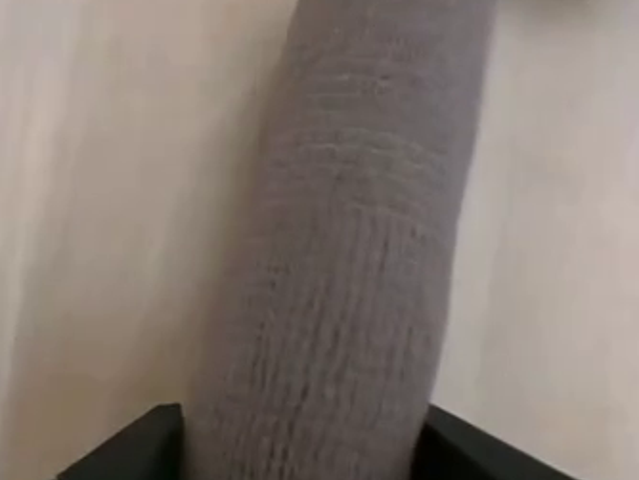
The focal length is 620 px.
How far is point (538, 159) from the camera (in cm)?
14.3
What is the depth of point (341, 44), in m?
0.101
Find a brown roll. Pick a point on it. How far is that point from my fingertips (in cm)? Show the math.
Where the fingertips would meet: at (290, 429), depth ≈ 10.9 cm
Brown roll: at (331, 278), depth ≈ 9.2 cm
Ahead = object depth - fingertip depth = 9.2 - 10.9 = -1.7 cm
Right of the fingertips ≈ 0.5 cm
Down from the fingertips ≈ -2.5 cm
Distance = sqrt(ahead^2 + right^2 + down^2) = sqrt((-1.7)^2 + 0.5^2 + (-2.5)^2) = 3.1 cm
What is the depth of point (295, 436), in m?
0.088
